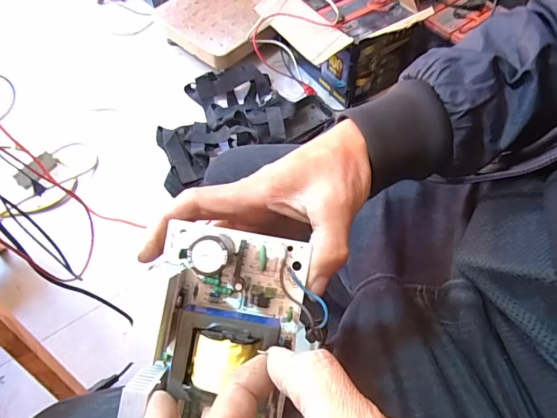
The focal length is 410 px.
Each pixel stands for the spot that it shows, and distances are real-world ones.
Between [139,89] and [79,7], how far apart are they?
20.90 inches

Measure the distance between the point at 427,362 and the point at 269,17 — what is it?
89.3 centimetres

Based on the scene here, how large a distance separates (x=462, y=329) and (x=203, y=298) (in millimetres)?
205

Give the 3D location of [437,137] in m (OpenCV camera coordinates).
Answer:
(0.120, -0.054, 0.309)

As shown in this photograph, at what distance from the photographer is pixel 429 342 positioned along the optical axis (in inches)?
12.84

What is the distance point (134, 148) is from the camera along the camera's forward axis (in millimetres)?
1014

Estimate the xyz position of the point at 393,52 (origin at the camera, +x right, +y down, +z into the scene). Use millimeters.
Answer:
(284, -385, 1006)

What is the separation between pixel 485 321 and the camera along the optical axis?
0.31 metres

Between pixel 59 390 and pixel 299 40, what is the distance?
0.82 meters

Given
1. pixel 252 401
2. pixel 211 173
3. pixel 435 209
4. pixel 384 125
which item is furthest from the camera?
pixel 211 173

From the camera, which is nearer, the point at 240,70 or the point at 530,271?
the point at 530,271

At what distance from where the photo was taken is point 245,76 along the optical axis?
3.546 feet

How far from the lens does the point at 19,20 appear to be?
1.41 metres

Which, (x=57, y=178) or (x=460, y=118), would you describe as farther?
(x=57, y=178)

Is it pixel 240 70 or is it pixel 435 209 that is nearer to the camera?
pixel 435 209

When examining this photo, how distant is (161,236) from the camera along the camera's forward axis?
0.25 meters

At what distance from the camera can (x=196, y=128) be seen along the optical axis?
3.313ft

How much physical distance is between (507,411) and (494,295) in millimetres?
80

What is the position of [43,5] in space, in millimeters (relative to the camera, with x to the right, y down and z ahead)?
(-794, -687, 1383)

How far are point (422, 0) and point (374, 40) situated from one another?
9.27 inches

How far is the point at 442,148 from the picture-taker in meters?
0.31

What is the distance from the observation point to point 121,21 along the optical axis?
1.22 meters

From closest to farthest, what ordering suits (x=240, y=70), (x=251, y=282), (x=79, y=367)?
(x=251, y=282) < (x=79, y=367) < (x=240, y=70)
